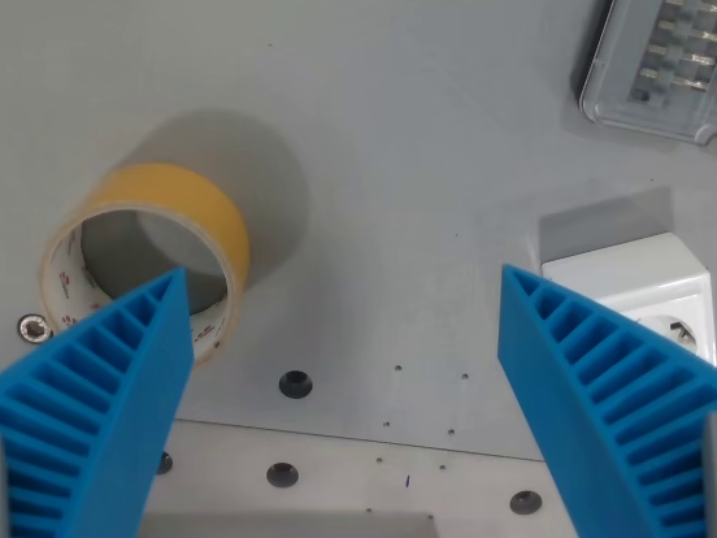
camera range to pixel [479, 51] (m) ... 0.345
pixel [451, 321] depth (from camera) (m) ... 0.403
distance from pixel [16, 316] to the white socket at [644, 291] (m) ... 0.301
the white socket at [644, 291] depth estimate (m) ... 0.346
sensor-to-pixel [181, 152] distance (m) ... 0.360
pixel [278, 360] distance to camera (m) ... 0.410
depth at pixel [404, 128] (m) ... 0.359
